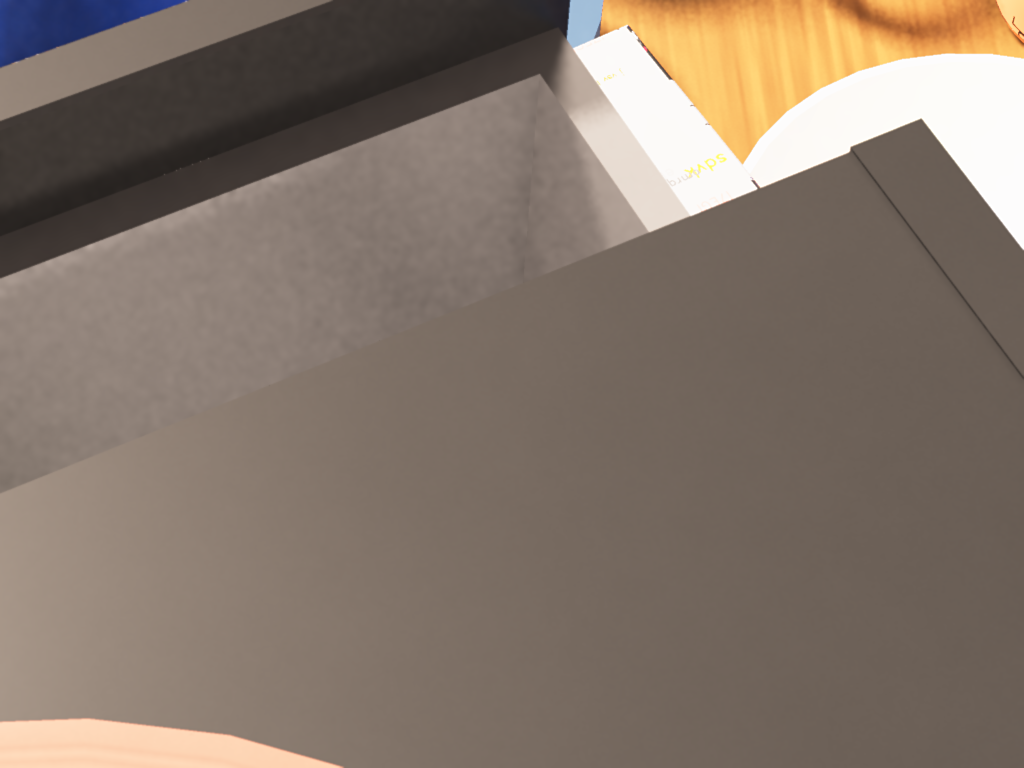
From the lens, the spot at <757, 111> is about 0.883 m away.
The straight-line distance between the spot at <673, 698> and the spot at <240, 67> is 0.144 m.
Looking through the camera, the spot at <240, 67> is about 0.485 m away.
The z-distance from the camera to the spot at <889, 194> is 0.447 m.
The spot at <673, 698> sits 0.397 m from the camera.
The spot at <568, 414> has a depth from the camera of 0.423 m.
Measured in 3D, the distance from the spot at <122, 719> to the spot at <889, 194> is 0.142 m.
